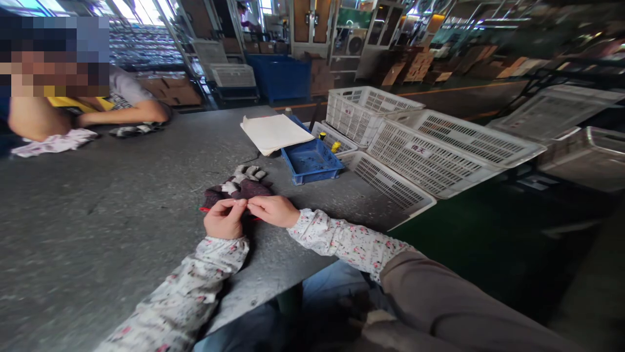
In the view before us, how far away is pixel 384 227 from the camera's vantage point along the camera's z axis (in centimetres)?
35.9

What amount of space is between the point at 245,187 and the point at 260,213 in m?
0.111

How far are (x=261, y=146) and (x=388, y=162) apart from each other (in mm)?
797

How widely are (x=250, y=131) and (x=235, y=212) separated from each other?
385mm

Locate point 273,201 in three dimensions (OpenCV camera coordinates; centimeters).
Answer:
(-6.9, 6.1, 29.0)

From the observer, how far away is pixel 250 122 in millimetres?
553

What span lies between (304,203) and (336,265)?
0.253m

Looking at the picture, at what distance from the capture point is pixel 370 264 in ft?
0.844

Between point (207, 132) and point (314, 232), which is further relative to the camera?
point (207, 132)

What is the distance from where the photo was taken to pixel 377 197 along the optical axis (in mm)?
426

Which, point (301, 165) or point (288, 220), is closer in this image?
point (288, 220)

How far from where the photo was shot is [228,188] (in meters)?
0.375

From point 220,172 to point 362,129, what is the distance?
3.085 feet

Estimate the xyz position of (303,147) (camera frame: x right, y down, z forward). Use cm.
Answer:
(-2.4, -13.5, 53.3)

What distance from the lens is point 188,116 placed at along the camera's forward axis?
2.399ft

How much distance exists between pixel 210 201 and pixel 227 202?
0.373 feet

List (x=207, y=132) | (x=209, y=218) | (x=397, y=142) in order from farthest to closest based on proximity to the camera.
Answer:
(x=397, y=142) > (x=207, y=132) > (x=209, y=218)

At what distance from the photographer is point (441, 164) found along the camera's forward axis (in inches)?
27.90

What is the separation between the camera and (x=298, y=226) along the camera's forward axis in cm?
28.7

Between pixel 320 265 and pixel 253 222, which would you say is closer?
pixel 320 265

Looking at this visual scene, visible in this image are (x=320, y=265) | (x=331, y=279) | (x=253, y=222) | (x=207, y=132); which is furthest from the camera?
(x=207, y=132)

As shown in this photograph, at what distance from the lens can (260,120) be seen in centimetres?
56.6

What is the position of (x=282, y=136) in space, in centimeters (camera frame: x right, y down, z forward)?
(-8.9, -17.1, 48.9)
